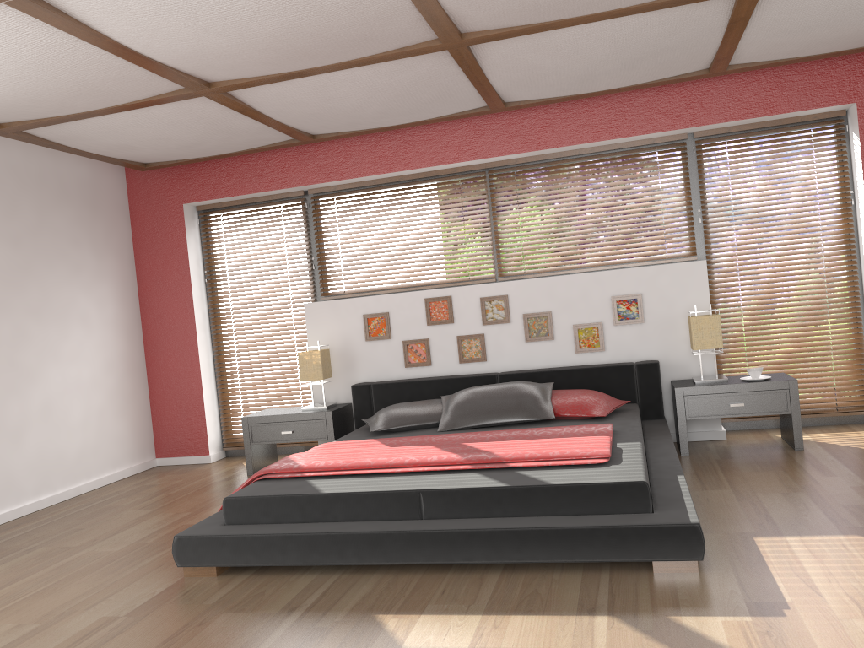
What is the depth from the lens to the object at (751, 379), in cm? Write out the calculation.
Edge pixels: (740, 379), (771, 377)
True span across the view ≈ 19.1 cm
Apparent span = √((771 - 740)² + (379 - 377)²) = 31 px
Focal length ≈ 750 px
Distance = focal length · true span / apparent span = 750 · 19.1 / 31 = 462.1 cm
